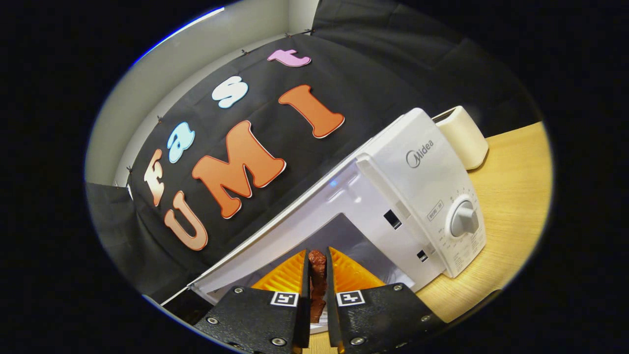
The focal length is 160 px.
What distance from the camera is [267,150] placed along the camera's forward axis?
0.56 metres

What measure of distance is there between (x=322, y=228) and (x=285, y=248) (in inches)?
1.56

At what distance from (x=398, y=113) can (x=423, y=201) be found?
0.67 m

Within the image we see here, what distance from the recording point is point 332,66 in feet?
1.89

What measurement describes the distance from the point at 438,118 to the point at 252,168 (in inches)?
26.03

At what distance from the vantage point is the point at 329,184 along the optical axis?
12.8cm

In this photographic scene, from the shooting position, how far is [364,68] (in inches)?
22.59

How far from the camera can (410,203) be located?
97 mm

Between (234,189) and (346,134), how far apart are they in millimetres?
497

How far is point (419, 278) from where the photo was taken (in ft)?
0.43

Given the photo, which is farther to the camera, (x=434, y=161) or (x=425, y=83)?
(x=425, y=83)

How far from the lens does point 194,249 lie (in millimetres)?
532

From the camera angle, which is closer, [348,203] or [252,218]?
[348,203]

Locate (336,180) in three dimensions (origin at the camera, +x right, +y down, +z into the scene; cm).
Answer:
(1.7, -0.1, 12.7)

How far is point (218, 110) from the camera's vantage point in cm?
56.2

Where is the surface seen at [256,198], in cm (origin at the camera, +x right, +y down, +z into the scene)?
(-22.3, 7.4, 55.9)

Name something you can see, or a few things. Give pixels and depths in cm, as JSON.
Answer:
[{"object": "microwave oven", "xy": [417, 187], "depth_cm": 9.6}, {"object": "food", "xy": [317, 280], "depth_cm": 9.4}]

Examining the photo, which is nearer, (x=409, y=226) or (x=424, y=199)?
(x=424, y=199)
